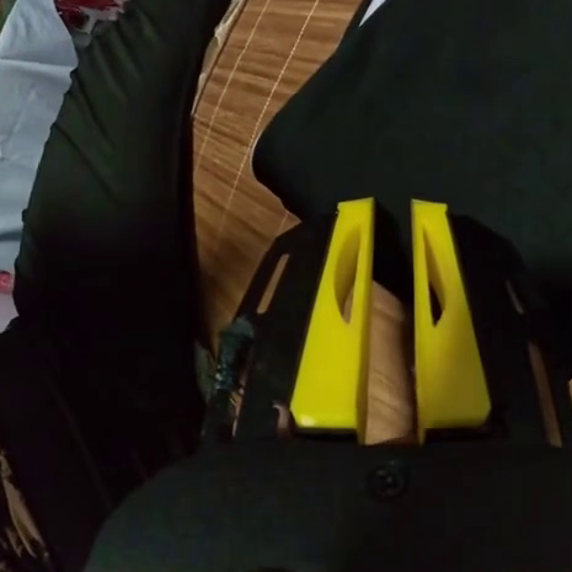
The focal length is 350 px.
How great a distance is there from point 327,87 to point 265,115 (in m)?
0.12

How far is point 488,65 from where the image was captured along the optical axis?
5.78 inches

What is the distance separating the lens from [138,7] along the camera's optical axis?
0.39 meters

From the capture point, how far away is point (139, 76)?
0.39 metres

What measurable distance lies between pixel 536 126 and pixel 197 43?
0.44 metres

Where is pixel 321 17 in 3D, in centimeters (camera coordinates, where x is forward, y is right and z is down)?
(25.7, 1.6, -24.0)

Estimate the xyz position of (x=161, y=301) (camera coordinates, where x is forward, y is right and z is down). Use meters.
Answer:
(0.383, -0.137, 0.020)

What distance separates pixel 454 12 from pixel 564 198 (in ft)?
0.45

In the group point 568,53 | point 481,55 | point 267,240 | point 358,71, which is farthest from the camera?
point 267,240

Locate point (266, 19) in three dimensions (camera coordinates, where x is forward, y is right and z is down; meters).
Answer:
(0.305, -0.041, -0.275)

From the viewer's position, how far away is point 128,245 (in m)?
0.37

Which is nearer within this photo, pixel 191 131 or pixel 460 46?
pixel 460 46

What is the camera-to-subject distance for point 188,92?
15.59 inches

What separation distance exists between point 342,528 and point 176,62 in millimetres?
495

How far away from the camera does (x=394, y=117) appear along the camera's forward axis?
185mm

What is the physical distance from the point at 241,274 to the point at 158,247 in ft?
0.37

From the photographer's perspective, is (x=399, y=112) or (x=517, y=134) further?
(x=399, y=112)

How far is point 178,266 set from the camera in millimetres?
399

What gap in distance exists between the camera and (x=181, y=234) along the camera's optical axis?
0.40 meters

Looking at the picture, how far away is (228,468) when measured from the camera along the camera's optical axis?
0.192 feet

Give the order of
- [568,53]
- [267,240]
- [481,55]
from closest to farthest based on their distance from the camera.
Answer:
[568,53]
[481,55]
[267,240]

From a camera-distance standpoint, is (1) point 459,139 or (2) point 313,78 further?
(2) point 313,78

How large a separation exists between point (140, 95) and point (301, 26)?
22.8 centimetres
